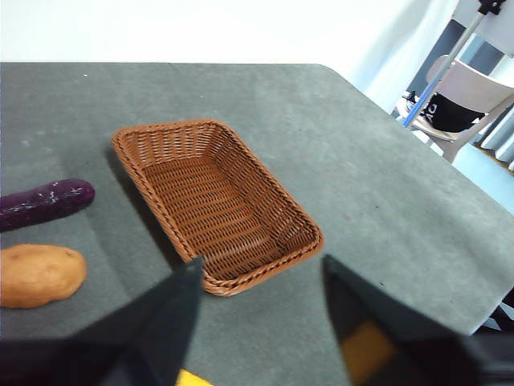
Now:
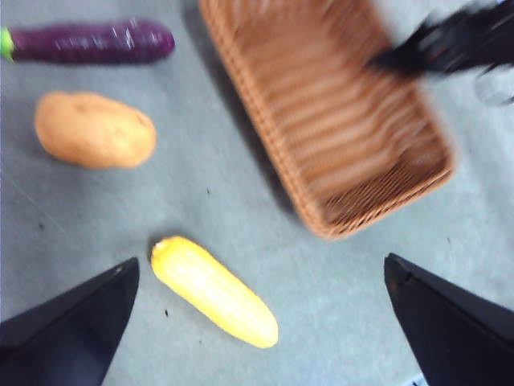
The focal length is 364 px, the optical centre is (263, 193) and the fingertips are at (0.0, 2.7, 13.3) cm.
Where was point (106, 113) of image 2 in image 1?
[37, 255]
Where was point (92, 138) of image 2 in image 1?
[27, 278]
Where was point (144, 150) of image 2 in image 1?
[76, 278]
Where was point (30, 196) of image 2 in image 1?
out of view
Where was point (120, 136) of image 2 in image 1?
[52, 270]
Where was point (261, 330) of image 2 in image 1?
out of view
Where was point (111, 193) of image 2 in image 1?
[53, 326]
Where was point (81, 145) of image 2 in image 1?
[17, 286]
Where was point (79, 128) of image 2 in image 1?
[15, 272]
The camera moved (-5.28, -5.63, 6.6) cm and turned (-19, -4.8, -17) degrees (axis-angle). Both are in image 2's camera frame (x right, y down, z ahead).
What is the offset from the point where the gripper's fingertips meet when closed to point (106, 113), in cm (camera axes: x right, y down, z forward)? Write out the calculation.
Same point in image 1: (37, 255)
Lens distortion: small
Corrected for the turn = (37, 255) rotated by (19, 4.8, 17) degrees = (81, 71)
Parallax in y = 71 − 113 = -42 px
Pixels from centre = 71 − 193 = -122 px
Depth = (focal length × move down − pixels from centre × move ahead) / parallax = (364 × (-5.63) − (-122) × 6.6) / (-42) = (-2049.32 − (-805.2)) / (-42) = -1244.12 / (-42) = 29.6 cm
Right of the camera = (x − centre x) × depth / focal length = (106 − 263) × 29.6 / 364 = -12.8 cm
Down from the camera = (y − centre y) × depth / focal length = (113 − 193) × 29.6 / 364 = -6.5 cm
From the fingertips = (right, down, depth) − fingertips = (-12.8, -6.5, 29.6) − (0.0, 2.7, 13.3) = (-12.8, -9.2, 16.3) cm
Between the fingers? no
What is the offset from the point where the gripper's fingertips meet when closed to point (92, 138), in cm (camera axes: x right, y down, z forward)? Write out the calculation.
Same point in image 1: (27, 278)
Lens distortion: small
Corrected for the turn = (27, 278) rotated by (19, 4.8, 17) degrees = (70, 91)
Parallax in y = 91 − 138 = -47 px
Pixels from centre = 91 − 193 = -102 px
Depth = (focal length × move down − pixels from centre × move ahead) / parallax = (364 × (-5.63) − (-102) × 6.6) / (-47) = (-2049.32 − (-673.2)) / (-47) = -1376.12 / (-47) = 29.3 cm
Right of the camera = (x − centre x) × depth / focal length = (92 − 263) × 29.3 / 364 = -13.8 cm
Down from the camera = (y − centre y) × depth / focal length = (138 − 193) × 29.3 / 364 = -4.4 cm
From the fingertips = (right, down, depth) − fingertips = (-13.8, -4.4, 29.3) − (0.0, 2.7, 13.3) = (-13.8, -7.1, 16.0) cm
Between the fingers? no
